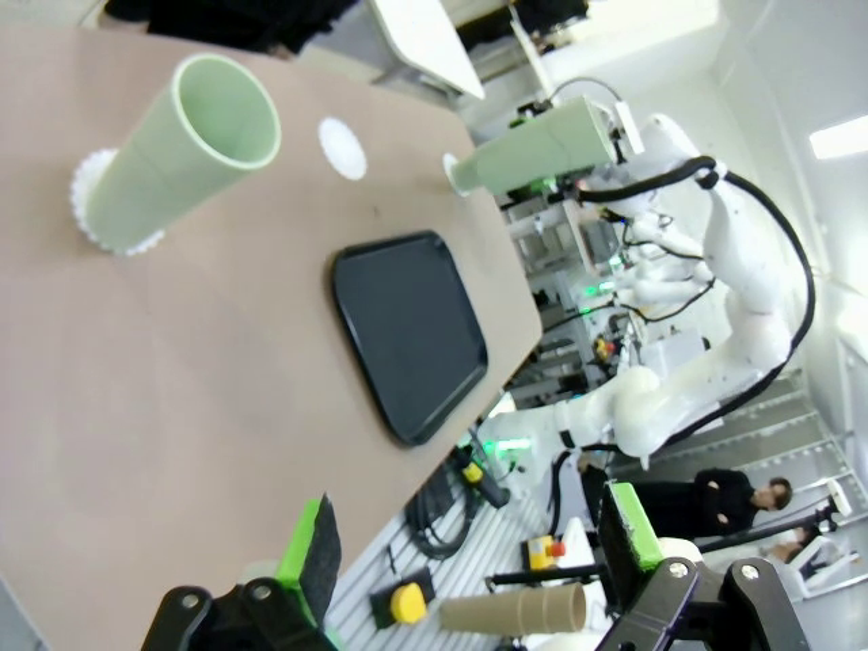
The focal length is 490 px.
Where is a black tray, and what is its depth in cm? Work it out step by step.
Location: (402, 301)
Edges: (379, 243), (447, 414)
Span in the image = sqrt((447 - 379)^2 + (414 - 243)^2) = 184 px
Actual span: about 25.8 cm
Distance = focal length * actual span / span in the image = 490 * 25.8 / 184 = 68.7 cm
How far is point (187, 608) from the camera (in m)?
0.084
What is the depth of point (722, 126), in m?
4.004
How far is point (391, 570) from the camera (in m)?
0.722
